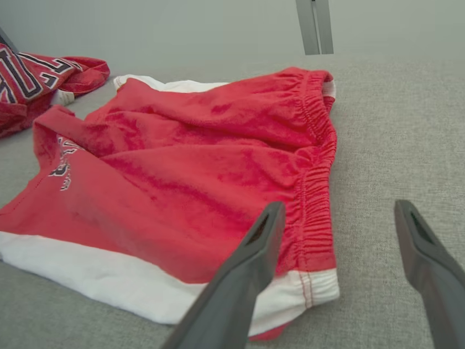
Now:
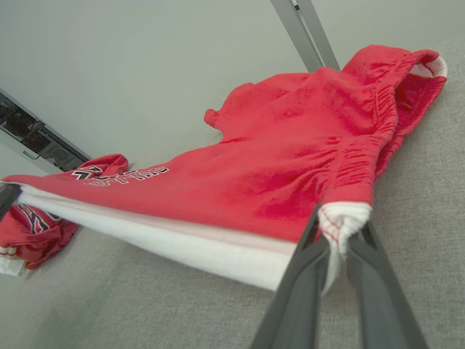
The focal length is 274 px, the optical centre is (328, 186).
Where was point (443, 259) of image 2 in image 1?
[434, 158]
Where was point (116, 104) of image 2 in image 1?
[90, 22]
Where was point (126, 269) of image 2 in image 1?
hidden
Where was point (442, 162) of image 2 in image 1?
[436, 109]
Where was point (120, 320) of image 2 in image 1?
hidden
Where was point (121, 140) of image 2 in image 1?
hidden
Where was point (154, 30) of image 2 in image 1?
out of view
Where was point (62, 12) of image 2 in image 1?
out of view
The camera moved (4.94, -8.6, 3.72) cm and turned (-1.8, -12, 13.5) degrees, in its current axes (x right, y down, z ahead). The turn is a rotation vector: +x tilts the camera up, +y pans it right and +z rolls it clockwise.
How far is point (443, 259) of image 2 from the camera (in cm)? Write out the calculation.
Same point in image 1: (434, 158)
Lens distortion: small
Without the rotation = (434, 158) rotated by (1.8, 12, -13.5) degrees = (495, 112)
Parallax in y = 112 − 259 = -147 px
Pixels from centre = 112 − 186 = -74 px
Depth = (focal length × move down − pixels from centre × move ahead) ÷ parallax = (274 × (-8.6) − (-74) × 3.72) ÷ (-147) = (-2356.4 − (-275.28)) ÷ (-147) = -2081.12 ÷ (-147) = 14.2 cm
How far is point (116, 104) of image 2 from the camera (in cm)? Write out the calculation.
Same point in image 1: (90, 22)
Lens distortion: too large to triangulate
Depth ≈ 82.3 cm
